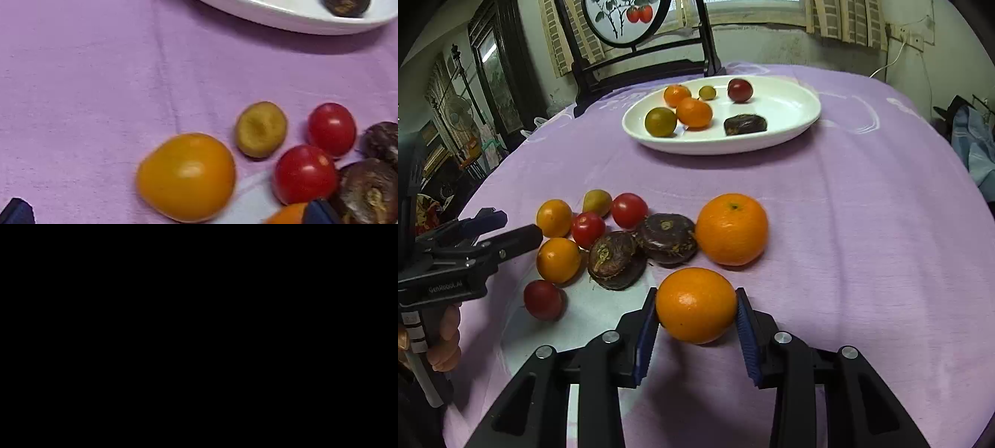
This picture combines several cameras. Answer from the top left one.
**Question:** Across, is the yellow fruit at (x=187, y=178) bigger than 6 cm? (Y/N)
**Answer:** N

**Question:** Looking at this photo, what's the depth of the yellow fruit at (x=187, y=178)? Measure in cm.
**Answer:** Approximately 13.0 cm

